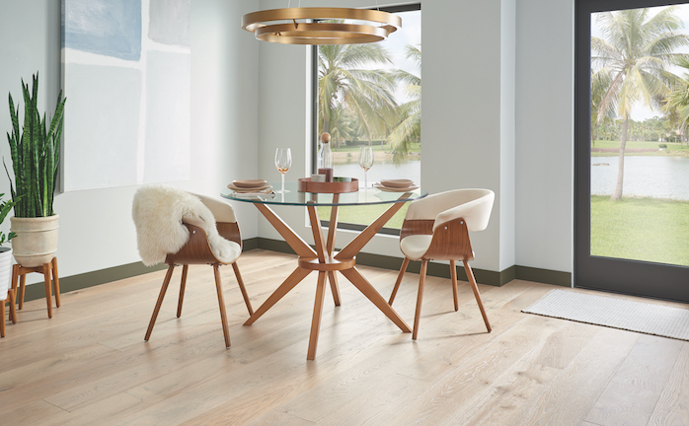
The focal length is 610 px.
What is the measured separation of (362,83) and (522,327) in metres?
2.85

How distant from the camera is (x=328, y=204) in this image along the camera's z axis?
299 centimetres

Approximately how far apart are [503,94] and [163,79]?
261cm

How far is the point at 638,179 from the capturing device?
4.15 meters

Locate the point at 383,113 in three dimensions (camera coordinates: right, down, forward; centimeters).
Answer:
(35, -89, 543)

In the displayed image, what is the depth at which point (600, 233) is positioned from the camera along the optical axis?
4347mm

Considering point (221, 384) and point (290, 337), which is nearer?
point (221, 384)

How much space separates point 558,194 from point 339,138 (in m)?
2.10

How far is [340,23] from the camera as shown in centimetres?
284

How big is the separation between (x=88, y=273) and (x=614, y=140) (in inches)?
152

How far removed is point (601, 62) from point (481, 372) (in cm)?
257

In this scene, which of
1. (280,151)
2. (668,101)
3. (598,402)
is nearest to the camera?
(598,402)

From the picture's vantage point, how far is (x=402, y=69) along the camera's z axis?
5.30 metres

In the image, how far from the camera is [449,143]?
464 centimetres

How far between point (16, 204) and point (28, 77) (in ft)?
2.96

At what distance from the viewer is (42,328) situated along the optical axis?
11.3 feet

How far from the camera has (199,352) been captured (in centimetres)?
309

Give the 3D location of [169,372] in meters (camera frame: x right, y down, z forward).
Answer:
(-0.82, 0.74, 2.83)

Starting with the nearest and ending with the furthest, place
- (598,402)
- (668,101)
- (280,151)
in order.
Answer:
(598,402) < (280,151) < (668,101)

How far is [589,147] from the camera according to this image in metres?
4.34

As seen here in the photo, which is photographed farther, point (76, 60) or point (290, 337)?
point (76, 60)

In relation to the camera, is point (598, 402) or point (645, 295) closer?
point (598, 402)

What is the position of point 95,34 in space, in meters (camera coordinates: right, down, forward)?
(-1.72, -1.23, 4.21)
